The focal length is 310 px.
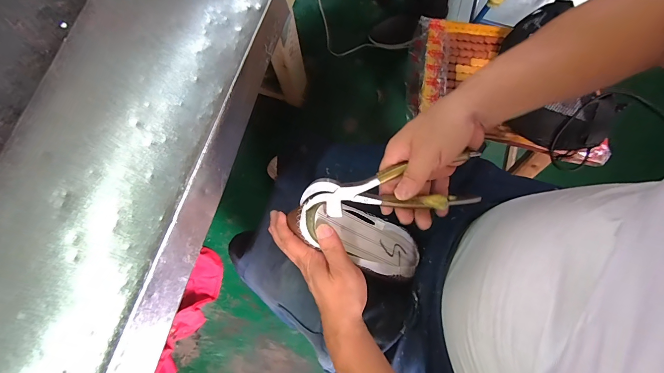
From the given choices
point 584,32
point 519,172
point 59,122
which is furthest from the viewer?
point 519,172

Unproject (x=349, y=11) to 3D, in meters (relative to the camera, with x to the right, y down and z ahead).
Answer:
(0.062, -0.631, 1.117)

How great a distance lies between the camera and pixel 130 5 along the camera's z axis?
0.387 metres

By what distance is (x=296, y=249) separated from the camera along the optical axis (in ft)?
1.198

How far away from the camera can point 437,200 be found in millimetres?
341

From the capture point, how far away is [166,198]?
34.2 centimetres

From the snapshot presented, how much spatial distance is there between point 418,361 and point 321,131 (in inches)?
30.71

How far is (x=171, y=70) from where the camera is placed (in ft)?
1.216

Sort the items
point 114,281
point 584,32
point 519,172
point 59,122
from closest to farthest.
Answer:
point 584,32
point 114,281
point 59,122
point 519,172

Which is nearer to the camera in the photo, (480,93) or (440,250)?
(480,93)

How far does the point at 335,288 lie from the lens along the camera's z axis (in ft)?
1.106

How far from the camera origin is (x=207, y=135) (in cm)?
35.1

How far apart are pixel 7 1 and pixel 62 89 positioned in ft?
0.721

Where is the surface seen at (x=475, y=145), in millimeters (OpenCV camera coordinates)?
(148, -42, 320)

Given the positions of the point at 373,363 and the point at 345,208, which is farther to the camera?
the point at 345,208

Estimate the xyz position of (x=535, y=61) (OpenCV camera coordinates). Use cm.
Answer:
(19.1, -11.7, 29.1)

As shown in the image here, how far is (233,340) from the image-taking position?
3.033 feet

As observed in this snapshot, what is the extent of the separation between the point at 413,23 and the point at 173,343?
123.4cm

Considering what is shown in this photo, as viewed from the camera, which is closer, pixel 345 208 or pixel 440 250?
pixel 345 208

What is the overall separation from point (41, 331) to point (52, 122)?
226 mm

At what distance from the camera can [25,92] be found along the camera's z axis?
0.411 metres

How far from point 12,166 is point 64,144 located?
6.2 centimetres

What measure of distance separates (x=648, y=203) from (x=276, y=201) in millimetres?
442
